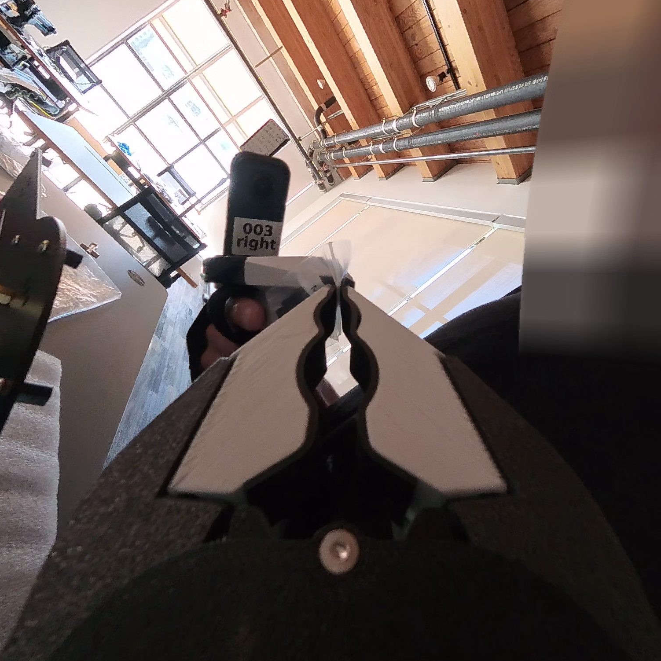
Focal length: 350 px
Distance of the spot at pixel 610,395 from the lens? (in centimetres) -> 19.8
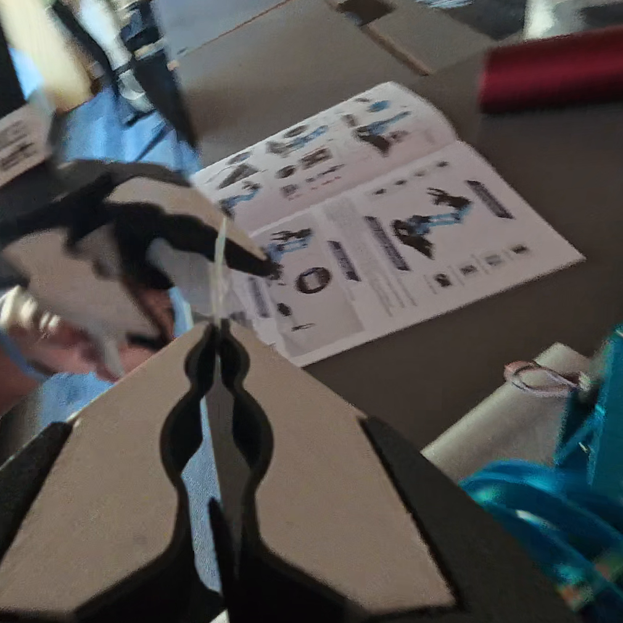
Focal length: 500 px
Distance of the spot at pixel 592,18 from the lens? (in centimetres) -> 58.9
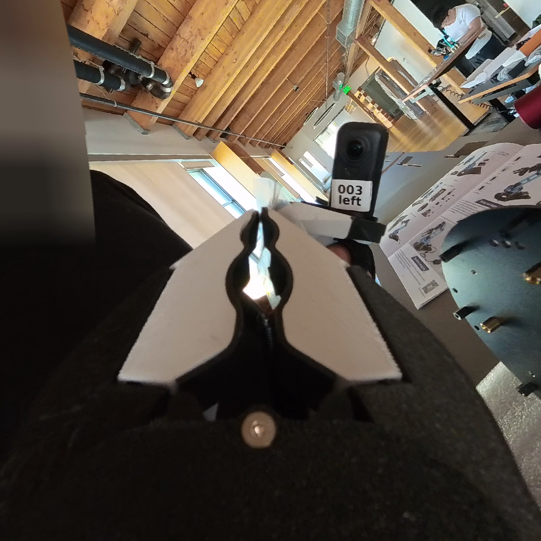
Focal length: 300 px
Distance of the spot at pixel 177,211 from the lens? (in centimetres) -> 292.8
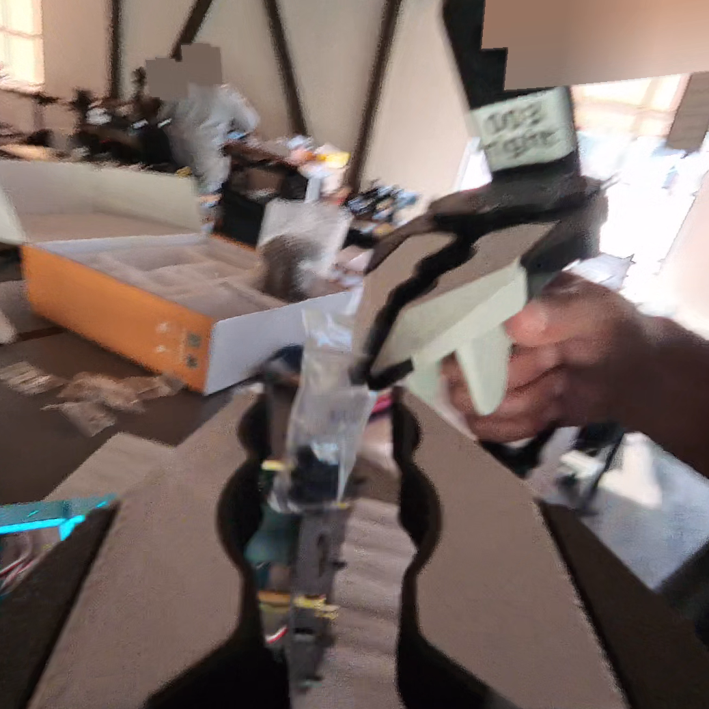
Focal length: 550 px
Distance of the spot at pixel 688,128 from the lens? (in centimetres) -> 252.8
